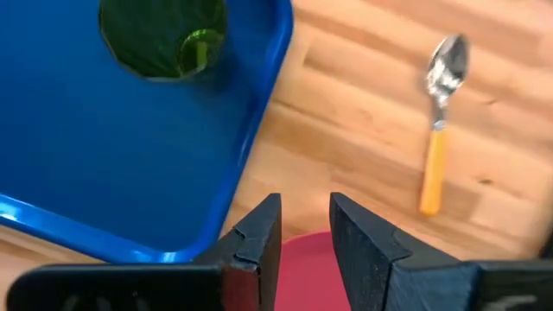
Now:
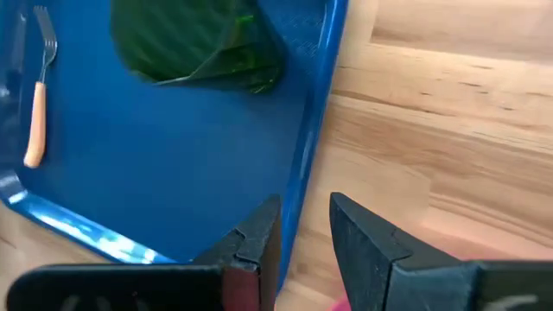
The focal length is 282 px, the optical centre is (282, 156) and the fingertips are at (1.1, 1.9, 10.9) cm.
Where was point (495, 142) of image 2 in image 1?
[372, 151]
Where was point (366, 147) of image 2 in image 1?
[288, 145]
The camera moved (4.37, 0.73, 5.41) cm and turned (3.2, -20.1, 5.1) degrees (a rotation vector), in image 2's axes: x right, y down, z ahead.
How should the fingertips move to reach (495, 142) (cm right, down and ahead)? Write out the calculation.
Same point in image 1: (372, 151)
Lens distortion: small, but there's too little parallax to triangulate reliably
Depth by eye ≈ 20.4 cm
Right of the camera ≈ 15.6 cm
Down from the camera ≈ -1.0 cm
Offset = (right, down, depth) - fingertips = (15.6, -1.0, 20.4) - (1.1, 1.9, 10.9) = (14.5, -2.9, 9.5) cm
Between the fingers? no
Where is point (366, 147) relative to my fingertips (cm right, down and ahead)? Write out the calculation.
Same point in image 1: (288, 145)
Lens distortion: small
With the camera's turn undone = (288, 145) rotated by (-3.2, 20.1, -5.1) degrees = (392, 155)
Disparity in x = 392 - 366 = 26 px
Pixels from centre = 392 - 282 = 110 px
Depth = (focal length * move right - pixels from centre * move ahead) / disparity = (282 * 4.37 - 110 * 5.41) / 26 = (1232.34 - 595.1) / 26 = 637.24 / 26 = 24.5 cm
Right of the camera = (x - centre x) * depth / focal length = (366 - 282) * 24.5 / 282 = 7.3 cm
Down from the camera = (y - centre y) * depth / focal length = (147 - 156) * 24.5 / 282 = -0.8 cm
Offset = (right, down, depth) - fingertips = (7.3, -0.8, 24.5) - (1.1, 1.9, 10.9) = (6.2, -2.7, 13.6) cm
Between the fingers? no
